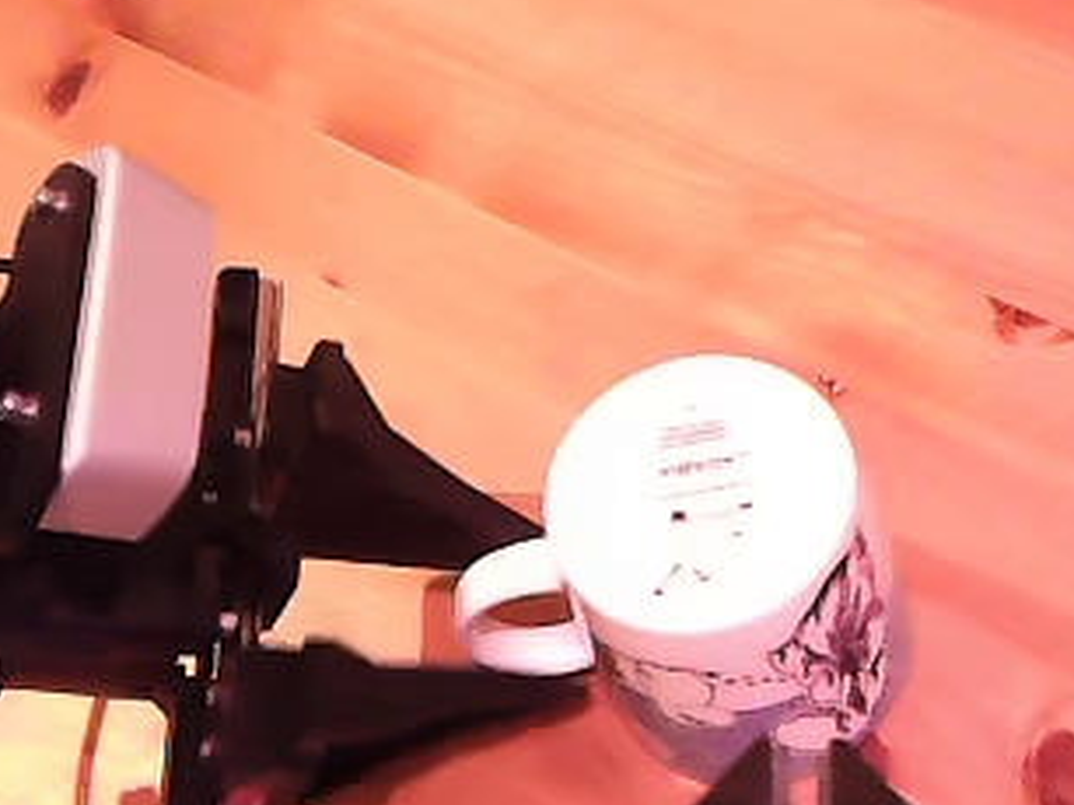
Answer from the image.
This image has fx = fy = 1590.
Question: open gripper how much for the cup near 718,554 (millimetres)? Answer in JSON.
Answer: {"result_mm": 96}

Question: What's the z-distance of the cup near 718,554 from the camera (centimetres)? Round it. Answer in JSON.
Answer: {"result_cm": 35}

